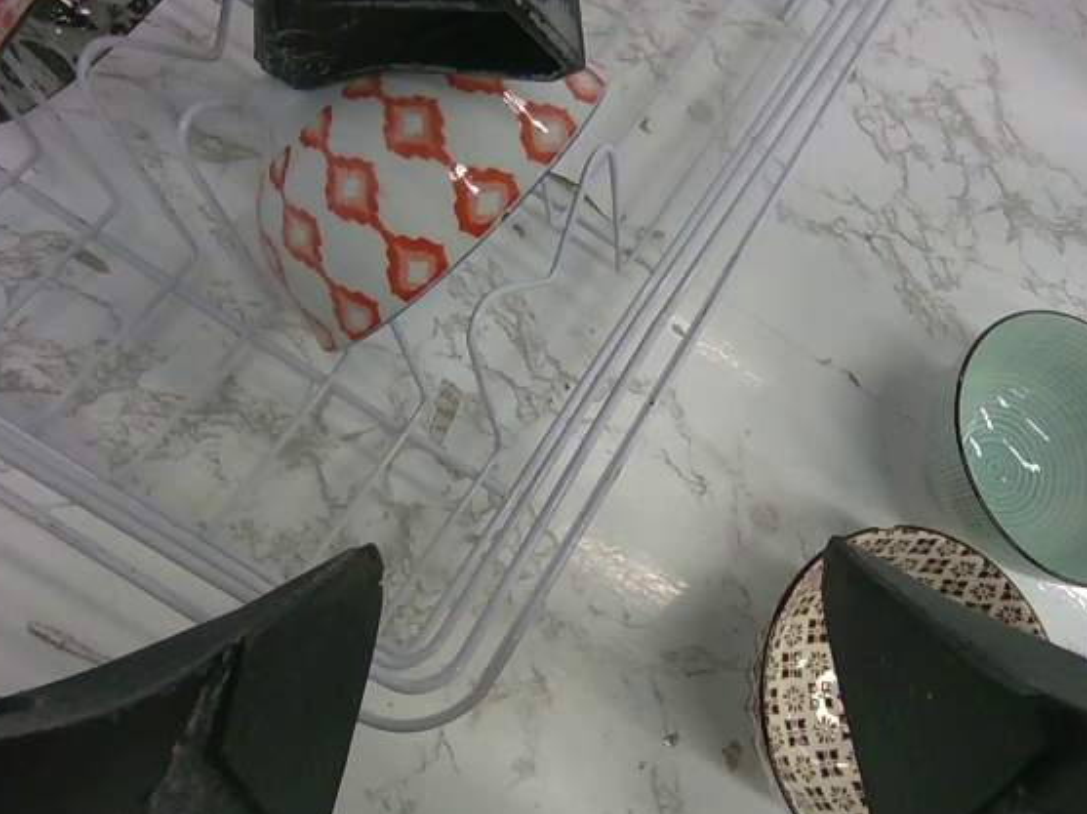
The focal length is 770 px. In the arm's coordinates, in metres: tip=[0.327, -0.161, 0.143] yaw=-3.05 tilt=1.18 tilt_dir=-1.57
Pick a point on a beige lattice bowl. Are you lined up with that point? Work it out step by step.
Beige lattice bowl: at (822, 719)
Going straight down, the gripper lands at: (519, 624)
Offset right in the image ~ 0.115 m
Offset up in the image ~ -0.033 m
Image right, in the arm's axes = (cos(yaw), sin(yaw)) = (cos(-3.05), sin(-3.05)) = (-0.996, -0.091)
Image up, in the arm's axes = (-sin(yaw), cos(yaw)) = (0.091, -0.996)
Move = offset right * image right + offset up * image up = 0.115 * (-0.996, -0.091) + (-0.033) * (0.091, -0.996) = (-0.118, 0.022) m
Goal = tip + move = (0.327, -0.161) + (-0.118, 0.022) = (0.209, -0.139) m
Distance to move = sqrt((-0.118)**2 + 0.022**2) = 0.120 m
Lined up (within 0.02 m)? 0.120 >= 0.02, so no
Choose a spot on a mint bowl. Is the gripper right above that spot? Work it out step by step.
Mint bowl: at (1066, 449)
Going straight down, the gripper lands at: (519, 624)
Offset right in the image ~ 0.234 m
Offset up in the image ~ 0.078 m
Image right, in the arm's axes = (cos(yaw), sin(yaw)) = (cos(-3.05), sin(-3.05)) = (-0.996, -0.091)
Image up, in the arm's axes = (-sin(yaw), cos(yaw)) = (0.091, -0.996)
Move = offset right * image right + offset up * image up = 0.234 * (-0.996, -0.091) + 0.078 * (0.091, -0.996) = (-0.226, -0.099) m
Goal = tip + move = (0.327, -0.161) + (-0.226, -0.099) = (0.101, -0.260) m
Distance to move = sqrt((-0.226)**2 + (-0.099)**2) = 0.247 m
Lined up (within 0.02 m)? 0.247 >= 0.02, so no
